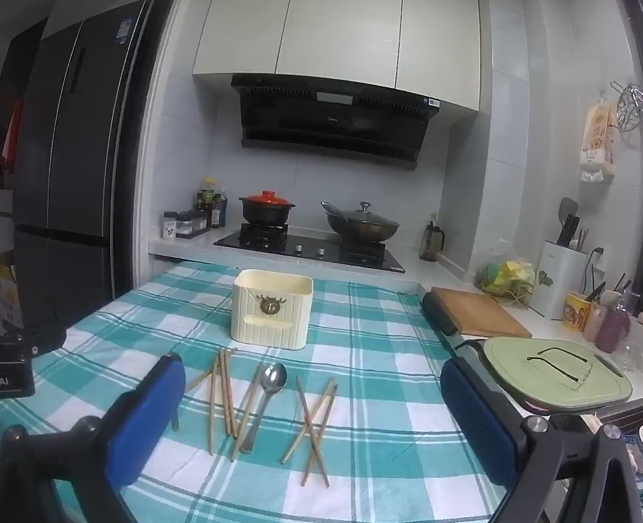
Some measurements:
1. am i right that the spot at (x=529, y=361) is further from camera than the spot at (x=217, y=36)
nope
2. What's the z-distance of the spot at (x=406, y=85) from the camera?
110.9cm
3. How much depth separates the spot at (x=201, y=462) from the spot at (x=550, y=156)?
56.8cm
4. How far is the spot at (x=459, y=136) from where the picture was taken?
134.2cm
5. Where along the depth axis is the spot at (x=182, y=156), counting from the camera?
124.1cm
